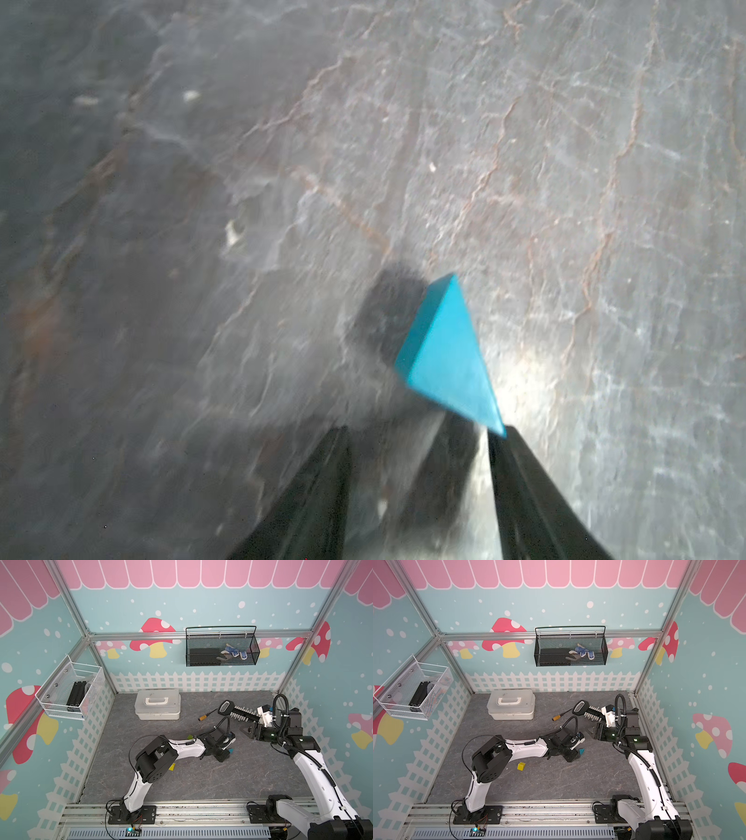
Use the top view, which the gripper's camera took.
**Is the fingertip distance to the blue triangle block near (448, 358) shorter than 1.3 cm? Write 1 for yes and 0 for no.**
0

